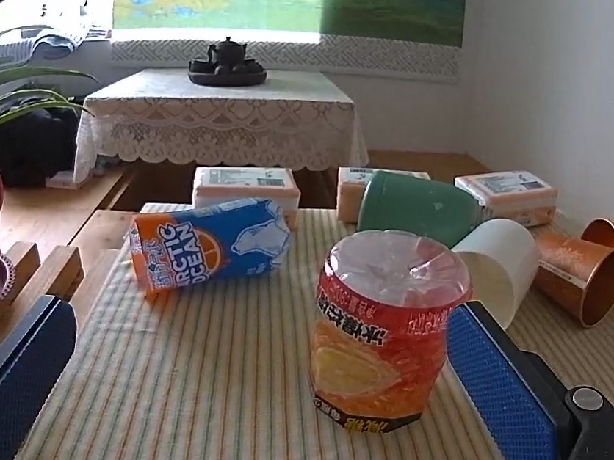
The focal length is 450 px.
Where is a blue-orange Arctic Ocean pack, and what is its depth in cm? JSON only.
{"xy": [211, 245], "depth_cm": 34.6}
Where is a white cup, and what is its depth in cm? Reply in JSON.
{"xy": [497, 265], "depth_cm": 27.8}
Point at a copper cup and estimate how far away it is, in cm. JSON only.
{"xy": [579, 275], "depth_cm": 29.7}
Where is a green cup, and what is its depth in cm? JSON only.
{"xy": [414, 209], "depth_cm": 39.7}
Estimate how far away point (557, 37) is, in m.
1.21
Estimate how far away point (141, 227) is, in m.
0.33
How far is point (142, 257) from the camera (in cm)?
32.7
